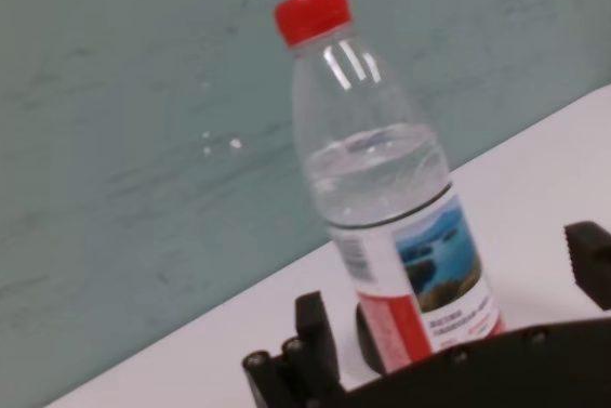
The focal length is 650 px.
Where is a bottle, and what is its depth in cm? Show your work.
Location: (374, 165)
Endpoints: (310, 194), (440, 147)
Size in pixels = √((440 - 310)² + (194 - 147)²) = 138 px
Actual size ≈ 6.2 cm
Depth = focal length × actual size / size in pixels = 650 × 6.2 / 138 = 29.2 cm
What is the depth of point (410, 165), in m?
0.28
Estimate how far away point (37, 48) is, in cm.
48.9
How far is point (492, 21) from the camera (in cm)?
68.4
